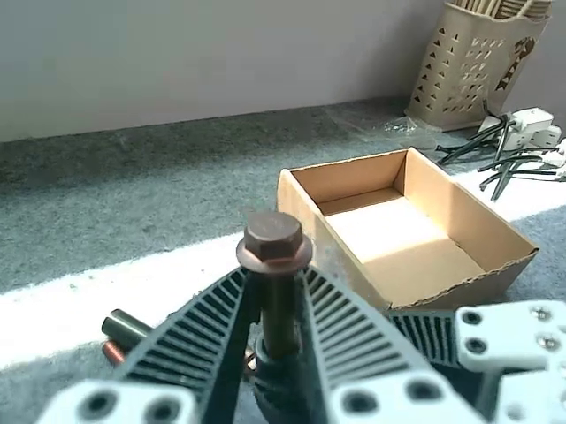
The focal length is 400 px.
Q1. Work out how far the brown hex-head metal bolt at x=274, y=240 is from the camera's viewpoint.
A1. 103 mm

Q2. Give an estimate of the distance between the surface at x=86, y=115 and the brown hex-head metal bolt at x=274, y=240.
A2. 398 mm

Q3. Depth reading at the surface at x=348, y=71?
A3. 560 mm

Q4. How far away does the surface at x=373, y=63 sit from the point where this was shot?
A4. 572 mm

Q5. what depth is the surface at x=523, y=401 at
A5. 91 mm

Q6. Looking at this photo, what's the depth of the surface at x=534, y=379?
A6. 95 mm

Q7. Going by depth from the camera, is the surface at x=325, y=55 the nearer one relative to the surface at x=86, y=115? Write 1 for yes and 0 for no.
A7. 0

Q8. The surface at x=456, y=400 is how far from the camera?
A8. 71 mm

